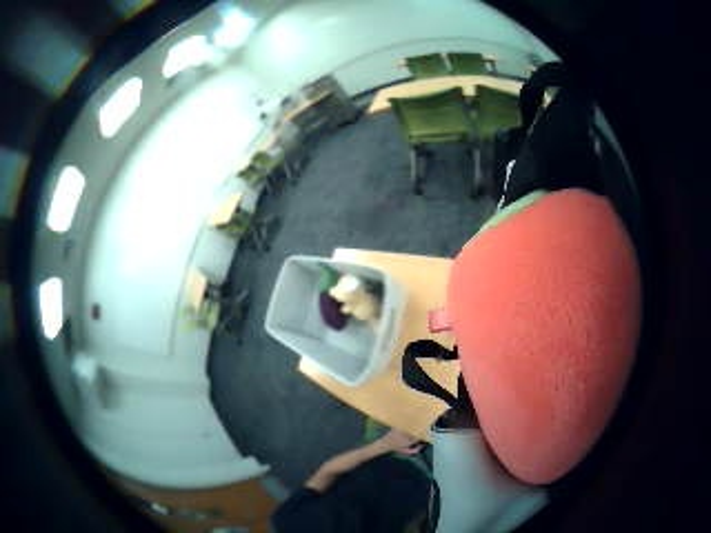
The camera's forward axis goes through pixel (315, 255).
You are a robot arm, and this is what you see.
Q: depth check: the spot at pixel <387, 220> beyond the spot at pixel <387, 161>?
1: Yes
2: No
A: 2
Q: Are the camera and the spot at pixel <281, 349> more than 3 feet apart?
1: No
2: Yes
A: 2
Q: Taking depth into account, what's the distance between the spot at pixel <434, 125> and the spot at pixel <387, 161>?
1: 1.3 feet
2: 5.3 feet
3: 10.7 feet
4: 2.6 feet
A: 4
Q: What's the depth of the spot at pixel <425, 205> in this frame?
1: 3.9 feet
2: 6.4 feet
3: 2.4 feet
4: 1.5 feet
A: 1
Q: distance from camera to the spot at pixel <434, 125>?
1: 1.7 feet
2: 2.6 feet
A: 2
Q: Which of these is closer to the viewer: the spot at pixel <327, 169> or the spot at pixel <429, 187>?
1: the spot at pixel <327, 169>
2: the spot at pixel <429, 187>
A: 2
Q: Compute the norm of the vector from the spot at pixel <429, 187> to the spot at pixel <327, 169>.
1: 4.4 feet
2: 8.1 feet
A: 1
